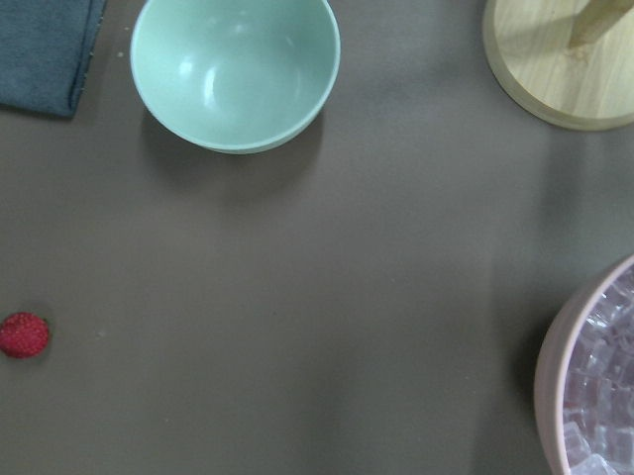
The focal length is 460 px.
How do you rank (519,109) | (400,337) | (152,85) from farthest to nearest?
(519,109)
(400,337)
(152,85)

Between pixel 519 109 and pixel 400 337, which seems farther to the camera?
pixel 519 109

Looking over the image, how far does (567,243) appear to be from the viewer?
0.330 meters

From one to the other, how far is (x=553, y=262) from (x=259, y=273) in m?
0.212

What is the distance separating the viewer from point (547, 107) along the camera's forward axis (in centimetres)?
33.4

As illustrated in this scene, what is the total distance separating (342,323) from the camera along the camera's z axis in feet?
1.071

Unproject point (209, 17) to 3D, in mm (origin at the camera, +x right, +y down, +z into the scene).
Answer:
(-78, -158, 330)

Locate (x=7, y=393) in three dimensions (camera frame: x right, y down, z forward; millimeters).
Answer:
(-221, 112, 324)

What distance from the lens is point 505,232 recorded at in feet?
1.091

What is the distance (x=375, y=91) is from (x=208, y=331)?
0.713 feet

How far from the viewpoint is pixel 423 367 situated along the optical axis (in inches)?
12.64

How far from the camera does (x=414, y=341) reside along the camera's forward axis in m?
0.323

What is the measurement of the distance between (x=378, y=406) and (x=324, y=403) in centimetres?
3.8

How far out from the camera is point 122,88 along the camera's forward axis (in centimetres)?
35.4

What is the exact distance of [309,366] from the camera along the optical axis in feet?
1.059

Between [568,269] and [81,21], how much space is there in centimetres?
40.6

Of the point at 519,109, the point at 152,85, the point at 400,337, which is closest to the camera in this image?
the point at 152,85

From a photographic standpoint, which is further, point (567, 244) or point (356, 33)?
point (356, 33)

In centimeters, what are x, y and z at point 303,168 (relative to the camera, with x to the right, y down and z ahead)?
(-1.1, -5.0, 34.2)

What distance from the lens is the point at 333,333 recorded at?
32.5cm

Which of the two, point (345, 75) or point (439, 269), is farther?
point (345, 75)

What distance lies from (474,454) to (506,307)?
10.3cm

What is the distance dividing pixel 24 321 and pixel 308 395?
0.200 m
